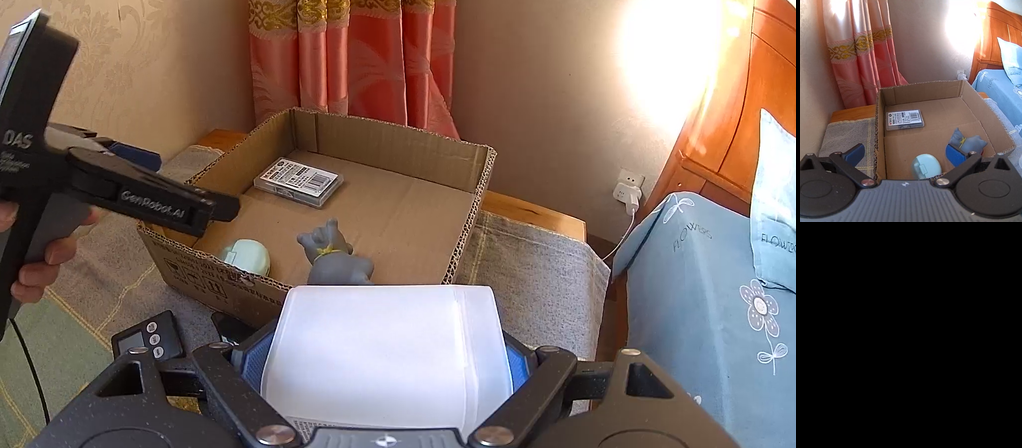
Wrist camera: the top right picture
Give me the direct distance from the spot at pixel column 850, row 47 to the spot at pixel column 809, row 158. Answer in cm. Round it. 36 cm
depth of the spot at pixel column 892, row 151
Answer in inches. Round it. 10 in
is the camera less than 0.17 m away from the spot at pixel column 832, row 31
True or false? false
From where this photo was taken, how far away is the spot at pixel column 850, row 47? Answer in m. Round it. 0.32 m
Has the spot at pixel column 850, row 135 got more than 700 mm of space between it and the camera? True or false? false
